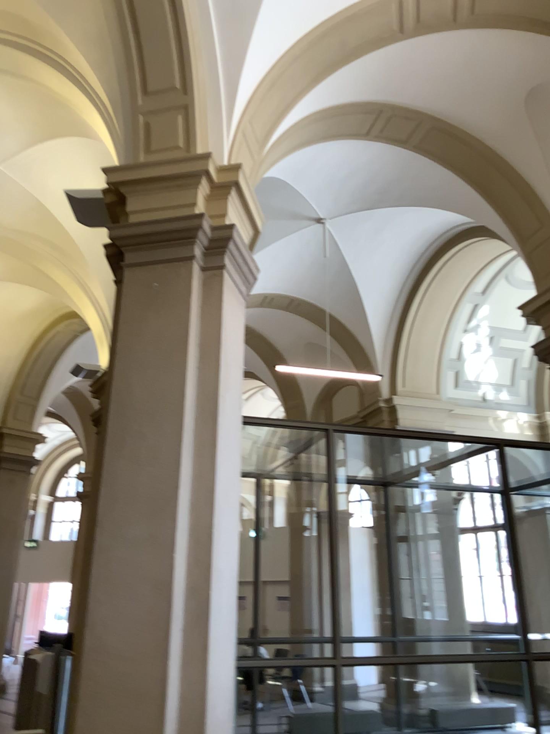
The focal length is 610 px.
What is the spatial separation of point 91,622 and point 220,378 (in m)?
1.74

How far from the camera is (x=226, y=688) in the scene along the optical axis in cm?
366

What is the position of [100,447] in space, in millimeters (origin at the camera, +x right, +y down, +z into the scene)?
(-1179, 551, 4070)

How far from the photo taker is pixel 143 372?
4.14 meters

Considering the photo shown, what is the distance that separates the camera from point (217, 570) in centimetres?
380

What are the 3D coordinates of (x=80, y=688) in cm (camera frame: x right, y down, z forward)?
(-114, 188, 355)

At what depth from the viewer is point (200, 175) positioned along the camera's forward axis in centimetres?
462

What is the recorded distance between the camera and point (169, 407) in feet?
13.2

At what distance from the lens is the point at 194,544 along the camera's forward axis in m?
3.81

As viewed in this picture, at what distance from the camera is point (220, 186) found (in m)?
4.68

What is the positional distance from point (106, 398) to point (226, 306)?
43.9 inches

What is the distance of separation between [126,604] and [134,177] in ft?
9.98

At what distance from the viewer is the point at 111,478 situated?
3.95m

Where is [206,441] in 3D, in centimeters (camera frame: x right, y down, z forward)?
(-47, 51, 407)

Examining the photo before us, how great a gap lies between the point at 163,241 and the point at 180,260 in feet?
0.68

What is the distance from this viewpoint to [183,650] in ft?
11.8
